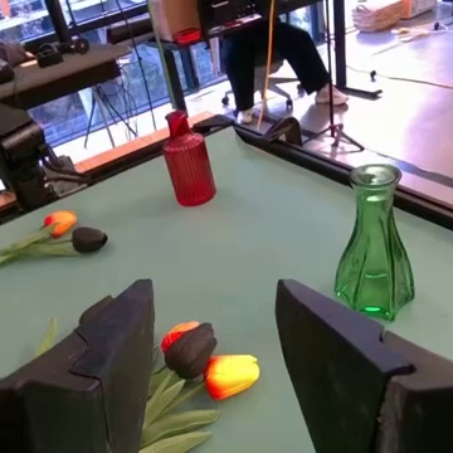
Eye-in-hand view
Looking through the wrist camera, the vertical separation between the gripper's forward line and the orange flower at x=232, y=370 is 159 mm down.
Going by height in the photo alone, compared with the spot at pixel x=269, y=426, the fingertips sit higher.
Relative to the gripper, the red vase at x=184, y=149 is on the left.
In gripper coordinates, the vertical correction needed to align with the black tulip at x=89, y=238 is 146 mm down.
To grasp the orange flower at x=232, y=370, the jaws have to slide right.
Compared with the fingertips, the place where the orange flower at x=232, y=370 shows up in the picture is lower.
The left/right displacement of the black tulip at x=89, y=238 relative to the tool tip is 136 mm left.
